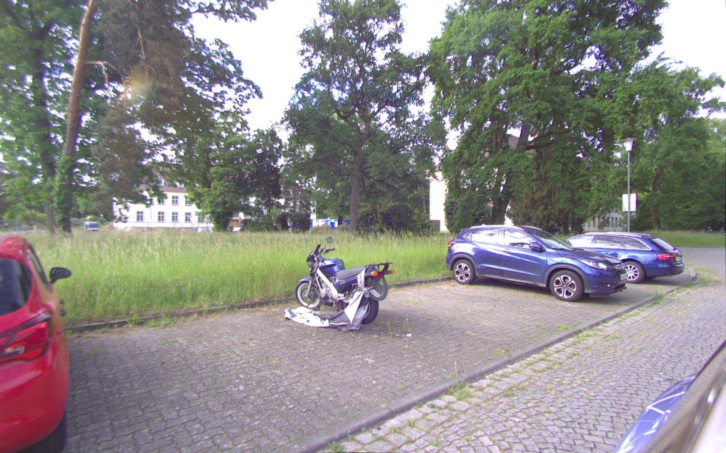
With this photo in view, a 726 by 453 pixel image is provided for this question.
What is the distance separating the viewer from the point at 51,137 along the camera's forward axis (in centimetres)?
2400

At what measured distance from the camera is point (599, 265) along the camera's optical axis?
314 inches

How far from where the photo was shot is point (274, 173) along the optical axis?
5135 centimetres

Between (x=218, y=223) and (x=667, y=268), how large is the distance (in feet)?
161

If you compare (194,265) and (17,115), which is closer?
(194,265)

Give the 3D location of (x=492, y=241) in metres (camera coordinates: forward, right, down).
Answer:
(10.17, 3.63, 0.51)

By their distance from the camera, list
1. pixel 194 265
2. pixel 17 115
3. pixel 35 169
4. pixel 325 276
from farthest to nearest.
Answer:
pixel 35 169
pixel 17 115
pixel 194 265
pixel 325 276

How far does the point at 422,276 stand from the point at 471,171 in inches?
903

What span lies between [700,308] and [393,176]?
26912mm

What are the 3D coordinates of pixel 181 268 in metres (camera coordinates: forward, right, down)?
(7.72, -3.64, 0.93)

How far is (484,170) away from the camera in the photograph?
2887 cm

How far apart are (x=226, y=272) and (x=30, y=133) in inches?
816

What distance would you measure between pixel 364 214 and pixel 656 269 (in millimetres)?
28023

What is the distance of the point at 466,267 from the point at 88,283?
8288 mm

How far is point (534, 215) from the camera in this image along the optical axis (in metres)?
45.5

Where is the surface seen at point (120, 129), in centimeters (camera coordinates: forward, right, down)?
(1772, -1124, -420)

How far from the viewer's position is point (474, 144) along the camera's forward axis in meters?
30.5

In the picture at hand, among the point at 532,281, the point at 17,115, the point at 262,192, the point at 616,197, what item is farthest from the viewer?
the point at 616,197

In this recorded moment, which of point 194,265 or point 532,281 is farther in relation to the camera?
point 532,281

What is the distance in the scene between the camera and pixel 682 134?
48320mm

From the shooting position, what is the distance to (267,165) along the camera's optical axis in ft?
164

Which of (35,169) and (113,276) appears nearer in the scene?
(113,276)

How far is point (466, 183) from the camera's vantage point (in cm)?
3131
